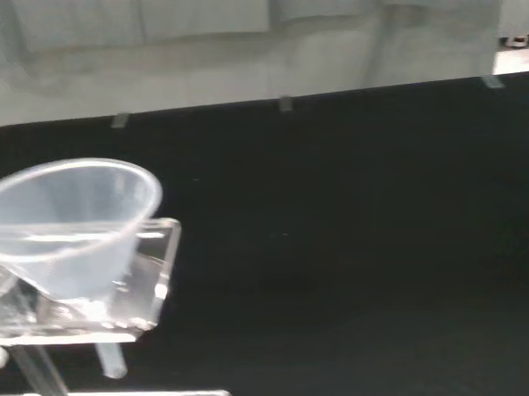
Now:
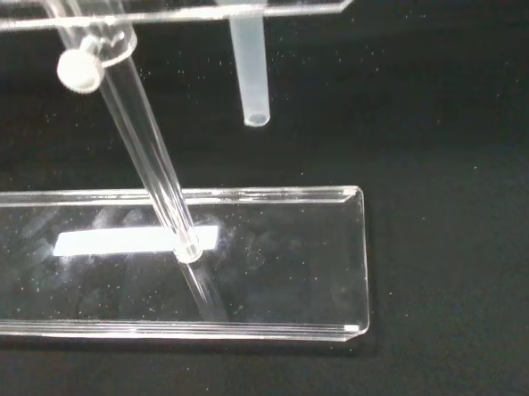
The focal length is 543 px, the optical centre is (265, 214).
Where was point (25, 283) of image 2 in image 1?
out of view
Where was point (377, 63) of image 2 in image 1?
[260, 280]
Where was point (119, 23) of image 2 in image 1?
[11, 333]
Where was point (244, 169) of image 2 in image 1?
[145, 373]
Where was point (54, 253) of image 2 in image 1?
out of view
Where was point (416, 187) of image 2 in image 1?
[271, 390]
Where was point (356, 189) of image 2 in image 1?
[225, 393]
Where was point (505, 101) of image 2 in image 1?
[347, 315]
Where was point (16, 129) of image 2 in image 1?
out of view
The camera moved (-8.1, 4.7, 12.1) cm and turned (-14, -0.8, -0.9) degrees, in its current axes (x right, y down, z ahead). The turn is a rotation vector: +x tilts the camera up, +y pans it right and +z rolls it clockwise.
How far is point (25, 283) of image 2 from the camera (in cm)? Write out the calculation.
Match in image 1: out of view, so can't triangulate
Depth: about 32.0 cm
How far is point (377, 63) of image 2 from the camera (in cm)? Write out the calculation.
Match in image 1: (260, 280)
Lens distortion: small
With the camera's turn undone = (260, 280) rotated by (14, 0.8, 0.9) degrees = (268, 147)
Shift in x = 268 - 377 = -109 px
Pixels from centre = 268 - 265 = 3 px
Depth = (focal length * move right - pixels from centre * move ahead) / shift = (543 * (-8.1) - 3 * 12.1) / (-109) = (-4398.3 - 36.3) / (-109) = -4434.6 / (-109) = 40.7 cm
